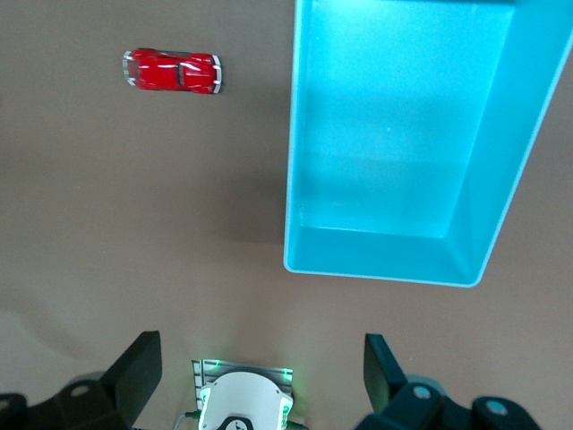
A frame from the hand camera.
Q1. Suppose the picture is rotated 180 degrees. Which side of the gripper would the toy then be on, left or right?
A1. right

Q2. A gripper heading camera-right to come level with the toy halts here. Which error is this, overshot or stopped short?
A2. overshot

